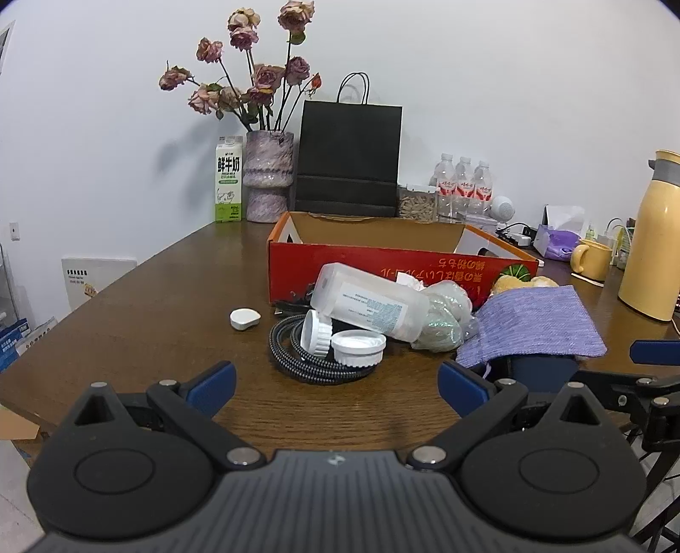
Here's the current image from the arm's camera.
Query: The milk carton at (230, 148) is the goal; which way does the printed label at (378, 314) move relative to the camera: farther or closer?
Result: farther
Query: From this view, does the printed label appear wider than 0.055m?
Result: no
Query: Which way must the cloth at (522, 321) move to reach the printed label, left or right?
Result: left
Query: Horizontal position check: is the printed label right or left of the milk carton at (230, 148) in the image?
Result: right
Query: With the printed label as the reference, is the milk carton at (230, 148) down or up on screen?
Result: up
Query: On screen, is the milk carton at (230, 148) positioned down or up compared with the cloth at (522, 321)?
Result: up
